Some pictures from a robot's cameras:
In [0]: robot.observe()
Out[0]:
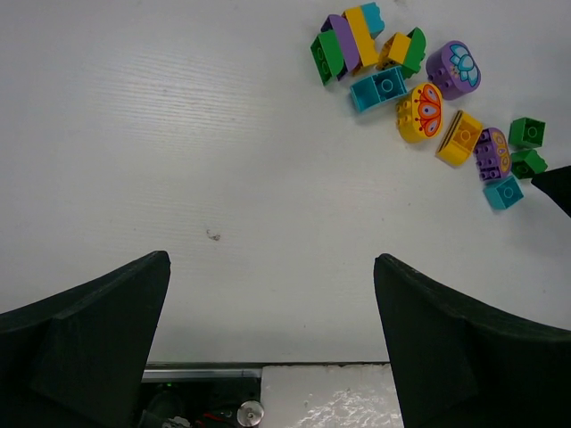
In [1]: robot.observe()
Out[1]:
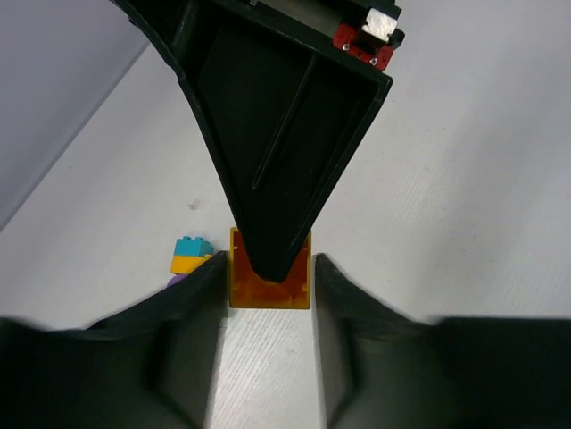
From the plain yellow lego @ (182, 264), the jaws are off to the right as seen in the photo.
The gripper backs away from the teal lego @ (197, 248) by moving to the right.
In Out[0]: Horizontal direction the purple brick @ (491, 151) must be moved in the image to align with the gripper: left.
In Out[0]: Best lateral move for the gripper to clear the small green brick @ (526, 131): left.
